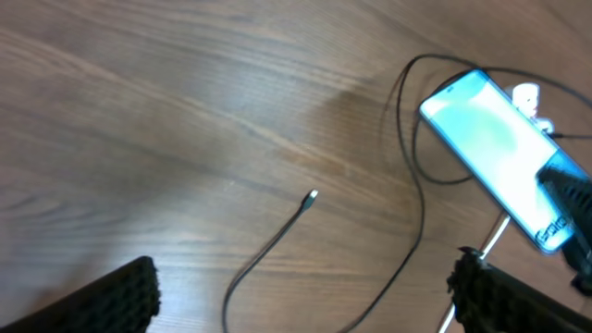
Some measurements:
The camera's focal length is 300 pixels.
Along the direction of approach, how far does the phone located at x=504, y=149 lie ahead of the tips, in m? 0.166 m
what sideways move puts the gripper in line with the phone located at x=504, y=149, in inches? 7.0 in right
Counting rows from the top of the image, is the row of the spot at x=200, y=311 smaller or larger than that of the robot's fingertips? larger
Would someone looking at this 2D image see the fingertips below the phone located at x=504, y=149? yes
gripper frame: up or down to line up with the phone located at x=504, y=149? down
